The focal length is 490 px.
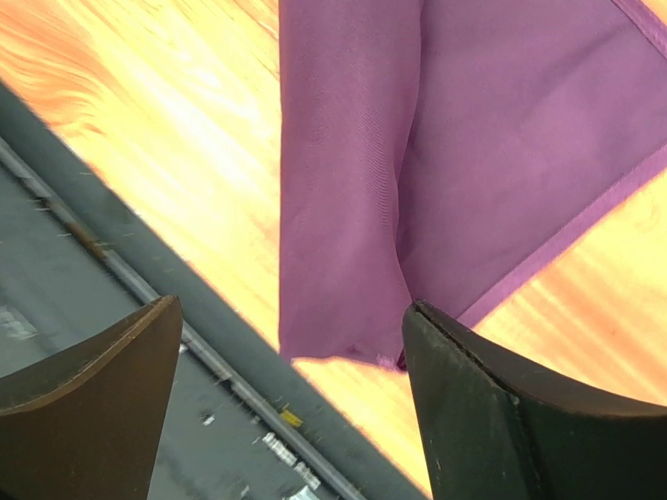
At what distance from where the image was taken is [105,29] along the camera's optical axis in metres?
0.24

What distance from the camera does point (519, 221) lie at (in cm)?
23.4

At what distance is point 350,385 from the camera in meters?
0.26

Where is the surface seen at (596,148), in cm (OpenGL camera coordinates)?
(11.6, 4.5, -22.5)

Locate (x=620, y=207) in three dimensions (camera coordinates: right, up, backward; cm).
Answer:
(12.8, 1.9, -22.8)

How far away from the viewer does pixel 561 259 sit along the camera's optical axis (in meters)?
0.23

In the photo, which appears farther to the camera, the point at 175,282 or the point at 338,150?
the point at 175,282

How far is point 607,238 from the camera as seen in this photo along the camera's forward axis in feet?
0.76

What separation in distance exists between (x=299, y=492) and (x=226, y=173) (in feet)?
0.59

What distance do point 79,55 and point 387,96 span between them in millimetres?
167

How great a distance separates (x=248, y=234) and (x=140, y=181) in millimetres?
67

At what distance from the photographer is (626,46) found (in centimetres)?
21.8

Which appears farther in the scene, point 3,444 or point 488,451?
point 488,451

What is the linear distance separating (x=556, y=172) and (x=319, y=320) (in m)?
0.13

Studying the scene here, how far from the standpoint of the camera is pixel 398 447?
258mm

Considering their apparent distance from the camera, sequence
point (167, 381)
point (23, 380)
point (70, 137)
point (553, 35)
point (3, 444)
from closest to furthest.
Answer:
point (3, 444)
point (23, 380)
point (167, 381)
point (553, 35)
point (70, 137)

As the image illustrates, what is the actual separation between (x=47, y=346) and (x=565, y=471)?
0.29 meters

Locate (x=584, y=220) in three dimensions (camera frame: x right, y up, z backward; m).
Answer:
(0.114, 0.014, -0.231)

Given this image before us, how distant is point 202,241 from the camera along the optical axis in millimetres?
255

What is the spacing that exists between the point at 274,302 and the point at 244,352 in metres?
0.04

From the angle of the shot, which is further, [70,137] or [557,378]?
[70,137]

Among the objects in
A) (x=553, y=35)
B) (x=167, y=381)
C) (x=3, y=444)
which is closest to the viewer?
(x=3, y=444)

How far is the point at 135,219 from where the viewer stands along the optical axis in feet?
0.90
